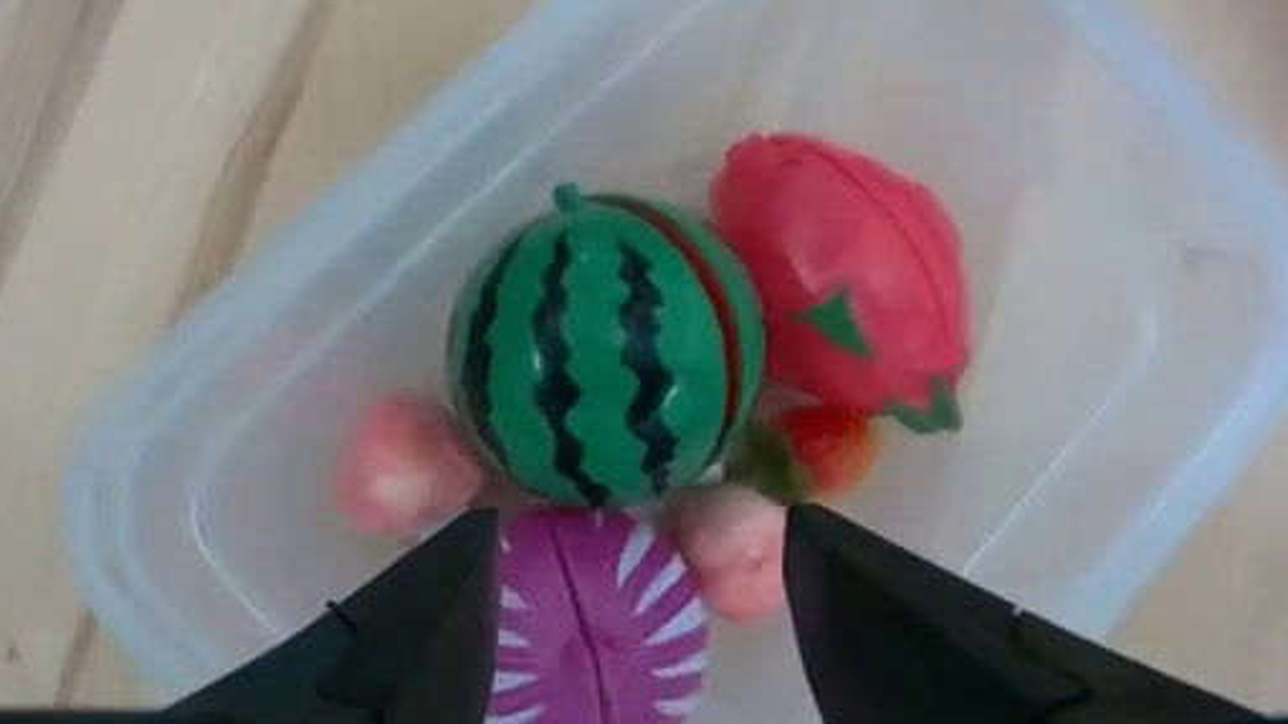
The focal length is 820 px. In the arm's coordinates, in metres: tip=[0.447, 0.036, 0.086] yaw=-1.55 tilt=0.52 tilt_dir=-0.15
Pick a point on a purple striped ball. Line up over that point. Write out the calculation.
Purple striped ball: pixel (598, 629)
Where the gripper would land: (592, 534)
Gap right in the picture: about 0.001 m
Gap up in the picture: about -0.018 m
Picture right, in the arm's axes = (cos(yaw), sin(yaw)) = (cos(-1.55), sin(-1.55)) = (0.021, -1.000)
Picture up, in the arm's axes = (-sin(yaw), cos(yaw)) = (1.000, 0.021)
Move = gap right * picture right + gap up * picture up = 0.001 * (0.021, -1.000) + (-0.018) * (1.000, 0.021) = (-0.018, -0.001) m
Goal = tip + move = (0.447, 0.036) + (-0.018, -0.001) = (0.429, 0.035) m
Length of the move = sqrt((-0.018)^2 + (-0.001)^2) = 0.018 m
Lined up already (within 0.02 m)? 0.018 < 0.02, so yes
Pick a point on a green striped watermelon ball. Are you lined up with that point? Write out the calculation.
Green striped watermelon ball: pixel (606, 375)
Where the gripper would land: (592, 534)
Gap right in the picture: about -0.001 m
Gap up in the picture: about 0.027 m
Picture right, in the arm's axes = (cos(yaw), sin(yaw)) = (cos(-1.55), sin(-1.55)) = (0.021, -1.000)
Picture up, in the arm's axes = (-sin(yaw), cos(yaw)) = (1.000, 0.021)
Move = gap right * picture right + gap up * picture up = -0.001 * (0.021, -1.000) + 0.027 * (1.000, 0.021) = (0.027, 0.002) m
Goal = tip + move = (0.447, 0.036) + (0.027, 0.002) = (0.474, 0.038) m
Length of the move = sqrt(0.027^2 + 0.002^2) = 0.027 m
Lined up (within 0.02 m)? 0.027 >= 0.02, so no
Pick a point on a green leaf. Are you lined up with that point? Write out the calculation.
Green leaf: pixel (838, 325)
Where the gripper would land: (592, 534)
Gap right in the picture: about 0.048 m
Gap up in the picture: about 0.041 m
Picture right, in the arm's axes = (cos(yaw), sin(yaw)) = (cos(-1.55), sin(-1.55)) = (0.021, -1.000)
Picture up, in the arm's axes = (-sin(yaw), cos(yaw)) = (1.000, 0.021)
Move = gap right * picture right + gap up * picture up = 0.048 * (0.021, -1.000) + 0.041 * (1.000, 0.021) = (0.042, -0.047) m
Goal = tip + move = (0.447, 0.036) + (0.042, -0.047) = (0.489, -0.011) m
Length of the move = sqrt(0.042^2 + (-0.047)^2) = 0.063 m
Lined up (within 0.02 m)? 0.063 >= 0.02, so no
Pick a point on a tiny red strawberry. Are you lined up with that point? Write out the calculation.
Tiny red strawberry: pixel (828, 446)
Where the gripper would land: (592, 534)
Gap right in the picture: about 0.054 m
Gap up in the picture: about 0.019 m
Picture right, in the arm's axes = (cos(yaw), sin(yaw)) = (cos(-1.55), sin(-1.55)) = (0.021, -1.000)
Picture up, in the arm's axes = (-sin(yaw), cos(yaw)) = (1.000, 0.021)
Move = gap right * picture right + gap up * picture up = 0.054 * (0.021, -1.000) + 0.019 * (1.000, 0.021) = (0.020, -0.054) m
Goal = tip + move = (0.447, 0.036) + (0.020, -0.054) = (0.467, -0.018) m
Length of the move = sqrt(0.020^2 + (-0.054)^2) = 0.058 m
Lined up (within 0.02 m)? 0.058 >= 0.02, so no
